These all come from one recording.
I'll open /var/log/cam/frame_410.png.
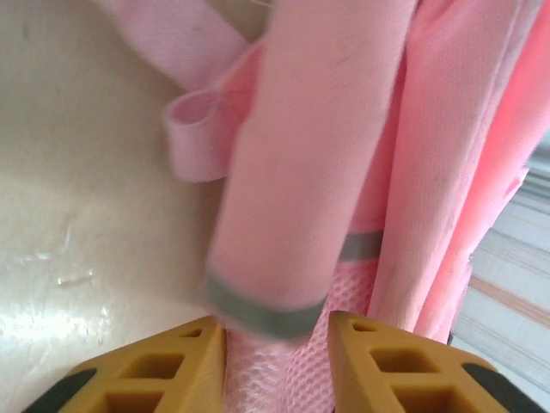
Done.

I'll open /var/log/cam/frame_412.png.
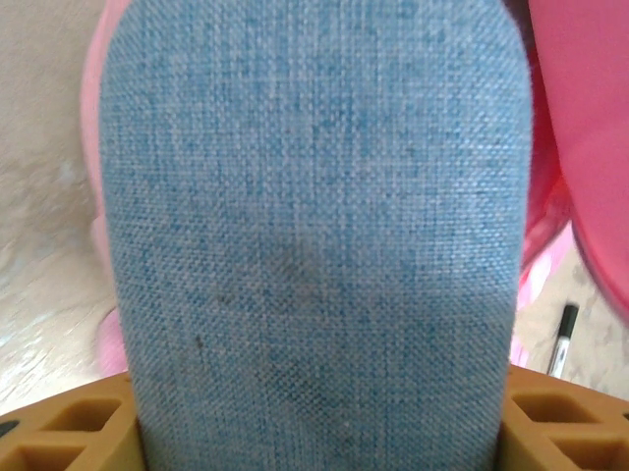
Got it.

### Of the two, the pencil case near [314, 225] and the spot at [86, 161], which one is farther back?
spot at [86, 161]

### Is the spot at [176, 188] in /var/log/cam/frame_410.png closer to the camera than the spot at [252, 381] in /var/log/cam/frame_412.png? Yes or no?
No

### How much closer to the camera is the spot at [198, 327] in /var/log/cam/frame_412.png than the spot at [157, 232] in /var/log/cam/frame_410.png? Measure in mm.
72

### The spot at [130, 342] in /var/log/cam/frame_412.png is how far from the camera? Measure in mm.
66

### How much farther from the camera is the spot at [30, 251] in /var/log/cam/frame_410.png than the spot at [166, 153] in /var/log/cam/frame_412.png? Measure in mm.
44

